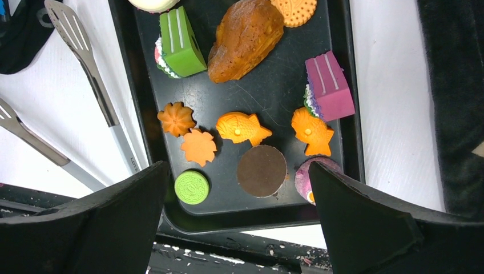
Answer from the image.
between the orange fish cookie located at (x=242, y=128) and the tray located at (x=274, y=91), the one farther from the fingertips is the tray.
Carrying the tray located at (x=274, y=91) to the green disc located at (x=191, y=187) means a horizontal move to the left in the frame.
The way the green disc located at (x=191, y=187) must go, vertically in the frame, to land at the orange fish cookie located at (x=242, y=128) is up.
